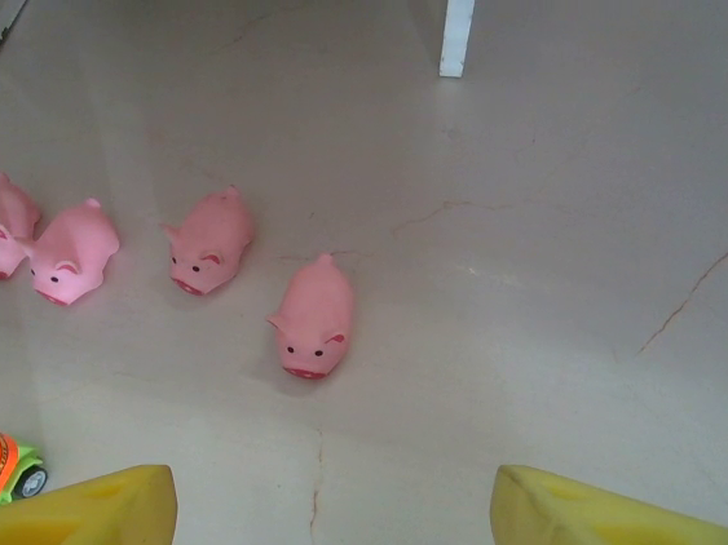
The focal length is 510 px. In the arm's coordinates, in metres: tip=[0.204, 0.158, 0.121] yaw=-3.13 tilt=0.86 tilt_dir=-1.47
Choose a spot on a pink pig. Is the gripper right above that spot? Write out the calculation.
Pink pig: pixel (314, 314)
Where the gripper would land: (360, 506)
Error right in the image ≈ -0.016 m
Error up in the image ≈ 0.069 m
Image right, in the arm's axes = (cos(yaw), sin(yaw)) = (cos(-3.13), sin(-3.13)) = (-1.000, -0.012)
Image up, in the arm's axes = (-sin(yaw), cos(yaw)) = (0.012, -1.000)
Move = error right · image right + error up · image up = -0.016 · (-1.000, -0.012) + 0.069 · (0.012, -1.000) = (0.017, -0.069) m
Goal = tip + move = (0.204, 0.158) + (0.017, -0.069) = (0.221, 0.089) m
Length of the move = √(0.017² + (-0.069)²) = 0.071 m
Lined up (within 0.02 m)? 0.071 ≥ 0.02, so no
